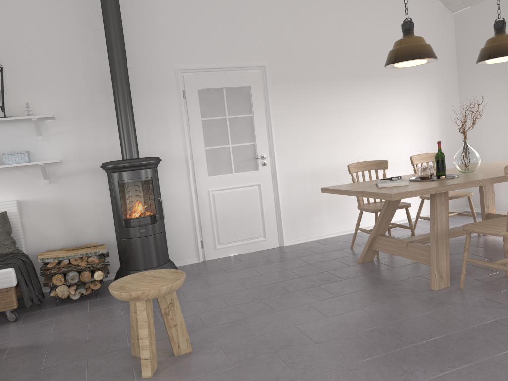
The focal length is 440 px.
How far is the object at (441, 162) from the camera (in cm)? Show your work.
Edges: (438, 141), (441, 178)
Physical size ~ 31.1 cm
Size in the image = sqrt((441 - 438)**2 + (178 - 141)**2) = 37 px
Depth = focal length * physical size / size in the image = 440 * 31.1 / 37 = 369.8 cm
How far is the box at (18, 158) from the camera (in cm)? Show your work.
Edges: (3, 159), (30, 156)
Physical size ~ 24.4 cm
Size in the image = sqrt((30 - 3)**2 + (159 - 156)**2) = 27 px
Depth = focal length * physical size / size in the image = 440 * 24.4 / 27 = 397.6 cm
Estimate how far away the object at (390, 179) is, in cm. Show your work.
Edges: (379, 181), (401, 177)
Physical size ~ 18.0 cm
Size in the image = sqrt((401 - 379)**2 + (181 - 177)**2) = 22 px
Depth = focal length * physical size / size in the image = 440 * 18.0 / 22 = 360.0 cm
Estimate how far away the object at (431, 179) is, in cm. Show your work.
Edges: (409, 179), (458, 176)
Physical size ~ 41.6 cm
Size in the image = sqrt((458 - 409)**2 + (179 - 176)**2) = 49 px
Depth = focal length * physical size / size in the image = 440 * 41.6 / 49 = 373.6 cm
